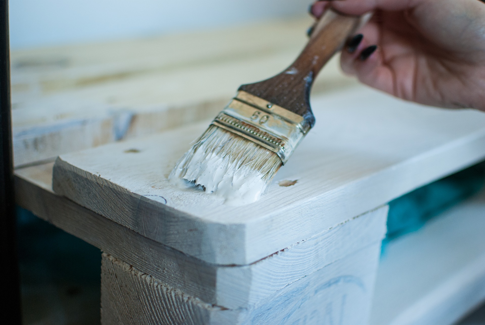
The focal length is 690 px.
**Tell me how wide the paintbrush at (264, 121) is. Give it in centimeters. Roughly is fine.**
6 cm

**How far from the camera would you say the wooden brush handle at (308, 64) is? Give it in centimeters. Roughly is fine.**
55 cm

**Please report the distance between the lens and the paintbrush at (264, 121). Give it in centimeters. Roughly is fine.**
49 cm

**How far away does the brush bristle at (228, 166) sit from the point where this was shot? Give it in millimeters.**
469 mm

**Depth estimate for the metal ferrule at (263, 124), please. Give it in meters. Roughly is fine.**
0.49 m

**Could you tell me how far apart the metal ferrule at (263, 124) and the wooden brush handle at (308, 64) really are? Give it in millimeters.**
88 mm

